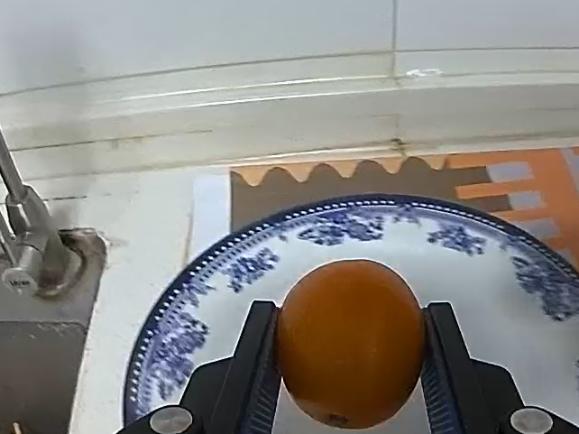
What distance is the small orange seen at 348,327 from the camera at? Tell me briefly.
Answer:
About 0.104 m from the camera.
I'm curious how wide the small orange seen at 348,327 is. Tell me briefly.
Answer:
0.030 m, roughly.
